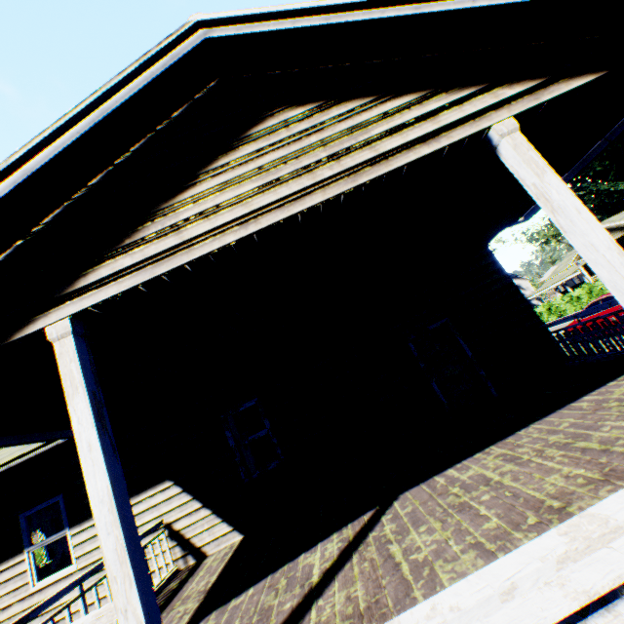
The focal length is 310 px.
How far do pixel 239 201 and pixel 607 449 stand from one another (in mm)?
4691

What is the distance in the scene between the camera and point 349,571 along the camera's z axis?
3438 millimetres

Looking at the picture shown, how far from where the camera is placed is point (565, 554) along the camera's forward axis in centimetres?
220

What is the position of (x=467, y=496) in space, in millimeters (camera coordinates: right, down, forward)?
(1880, 2233, 3771)

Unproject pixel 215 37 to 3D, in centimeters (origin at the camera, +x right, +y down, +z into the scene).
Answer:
(-100, -287, 326)

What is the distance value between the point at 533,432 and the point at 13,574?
35.7 feet

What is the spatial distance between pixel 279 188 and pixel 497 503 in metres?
4.08

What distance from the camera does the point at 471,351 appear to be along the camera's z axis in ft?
25.0

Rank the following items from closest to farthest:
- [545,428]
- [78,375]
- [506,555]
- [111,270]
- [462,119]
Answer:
[506,555]
[78,375]
[111,270]
[462,119]
[545,428]

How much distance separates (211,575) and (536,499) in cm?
537

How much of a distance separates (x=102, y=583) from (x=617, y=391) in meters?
10.4

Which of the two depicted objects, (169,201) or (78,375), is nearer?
(78,375)

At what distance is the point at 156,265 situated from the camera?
10.3 feet

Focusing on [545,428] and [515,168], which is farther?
[545,428]

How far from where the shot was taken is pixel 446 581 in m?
2.59

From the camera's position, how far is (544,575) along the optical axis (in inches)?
85.4

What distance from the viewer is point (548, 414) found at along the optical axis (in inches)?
199

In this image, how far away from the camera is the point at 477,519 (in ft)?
10.6

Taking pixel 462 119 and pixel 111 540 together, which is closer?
pixel 111 540

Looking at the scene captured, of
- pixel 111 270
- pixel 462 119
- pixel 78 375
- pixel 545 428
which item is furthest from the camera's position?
pixel 545 428

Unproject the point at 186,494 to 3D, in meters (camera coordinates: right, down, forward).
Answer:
(-2.85, 4.16, 7.10)

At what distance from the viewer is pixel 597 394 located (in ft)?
16.0

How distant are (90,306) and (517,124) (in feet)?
15.7
